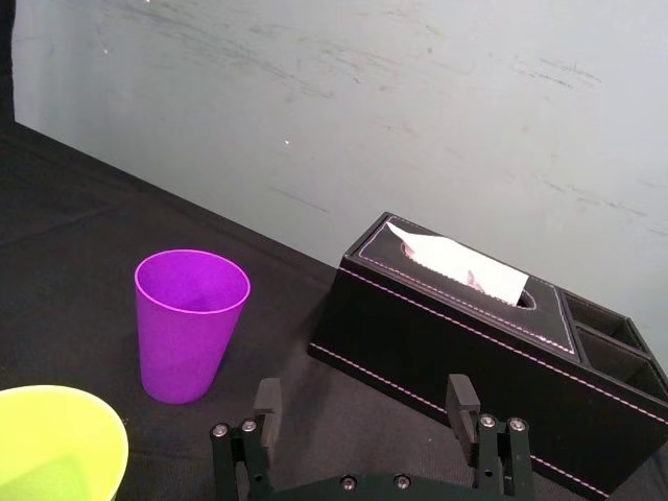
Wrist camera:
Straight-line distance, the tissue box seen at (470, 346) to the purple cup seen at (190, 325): 7.1 inches.
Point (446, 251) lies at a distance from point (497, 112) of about 13.7 inches.
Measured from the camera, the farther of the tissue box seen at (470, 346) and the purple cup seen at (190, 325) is the tissue box.
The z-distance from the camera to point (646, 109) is 20.7 inches.
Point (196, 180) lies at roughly 31.0 inches from the camera.
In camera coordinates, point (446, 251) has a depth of 13.2 inches.
